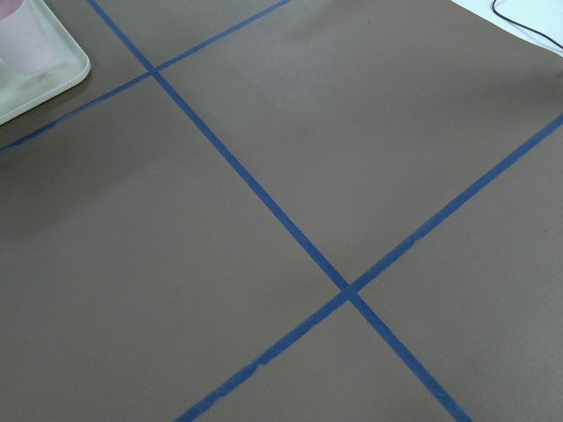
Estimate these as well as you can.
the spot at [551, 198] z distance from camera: 405 mm.
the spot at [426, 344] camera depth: 345 mm.
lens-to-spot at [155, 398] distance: 340 mm.
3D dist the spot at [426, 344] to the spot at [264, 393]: 142 mm.
